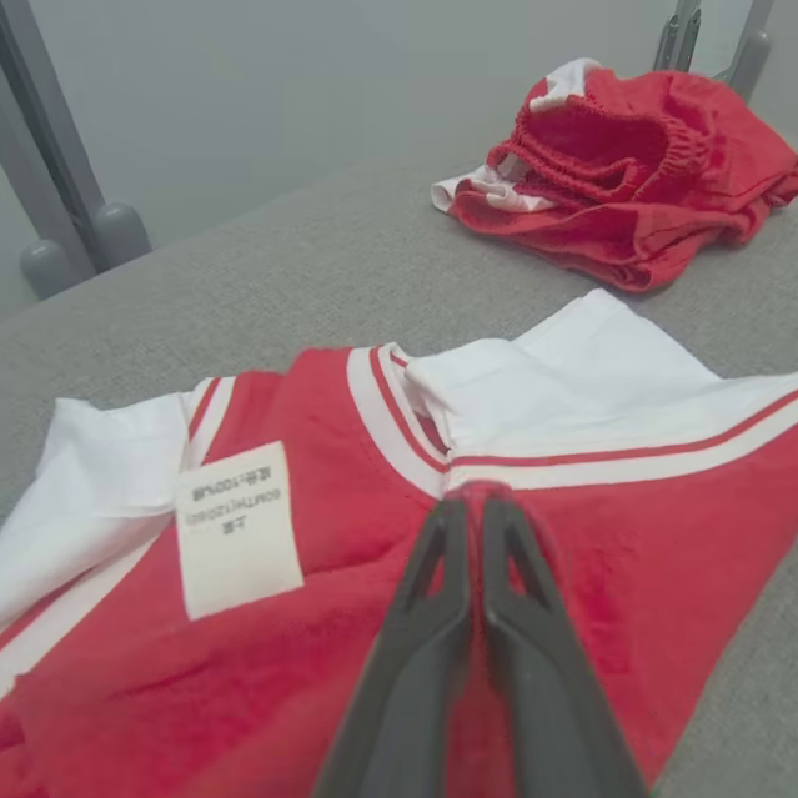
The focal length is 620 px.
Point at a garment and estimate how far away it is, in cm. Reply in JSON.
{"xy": [641, 170], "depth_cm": 30.3}
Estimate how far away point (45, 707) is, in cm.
13.2
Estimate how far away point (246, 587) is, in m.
0.161
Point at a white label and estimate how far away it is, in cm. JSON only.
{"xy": [235, 520], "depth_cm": 17.7}
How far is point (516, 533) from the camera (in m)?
0.095
